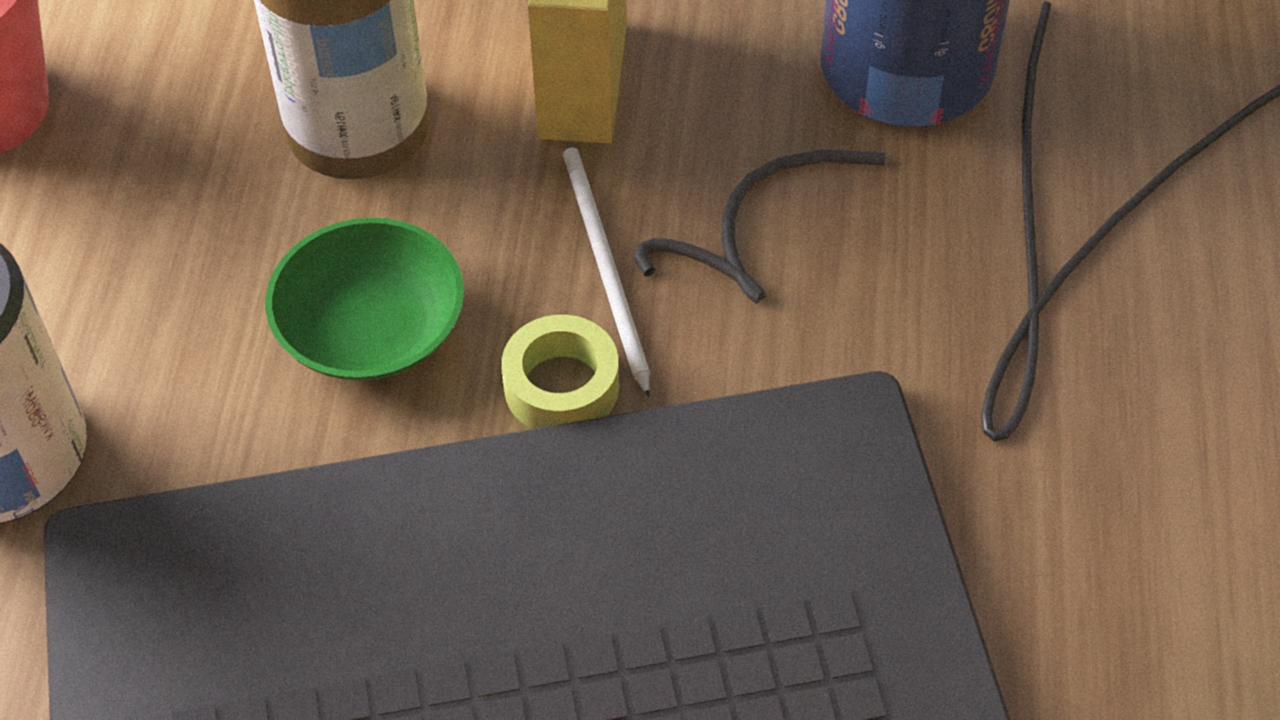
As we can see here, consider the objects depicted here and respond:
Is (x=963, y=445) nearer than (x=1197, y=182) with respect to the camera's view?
Yes

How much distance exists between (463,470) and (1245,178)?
38.5cm

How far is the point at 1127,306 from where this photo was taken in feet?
2.873

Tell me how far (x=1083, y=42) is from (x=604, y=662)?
0.404 meters

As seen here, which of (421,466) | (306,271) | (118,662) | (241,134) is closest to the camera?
(118,662)

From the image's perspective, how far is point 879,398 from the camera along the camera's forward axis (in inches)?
32.86

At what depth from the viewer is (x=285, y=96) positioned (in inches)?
35.01

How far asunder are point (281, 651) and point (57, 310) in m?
0.208

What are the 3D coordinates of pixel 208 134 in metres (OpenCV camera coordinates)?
(-0.201, -0.105, 0.936)

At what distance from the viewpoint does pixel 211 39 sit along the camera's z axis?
38.19 inches

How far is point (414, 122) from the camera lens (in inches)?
35.96

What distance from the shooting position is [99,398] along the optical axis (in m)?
0.851

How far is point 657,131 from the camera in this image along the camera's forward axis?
0.935 meters

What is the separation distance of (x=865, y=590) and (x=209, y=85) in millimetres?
404

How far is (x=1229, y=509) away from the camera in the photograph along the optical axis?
81.7 centimetres

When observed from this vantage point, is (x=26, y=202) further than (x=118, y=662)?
Yes

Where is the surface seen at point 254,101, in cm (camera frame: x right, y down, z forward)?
(-18.2, -12.2, 94.7)
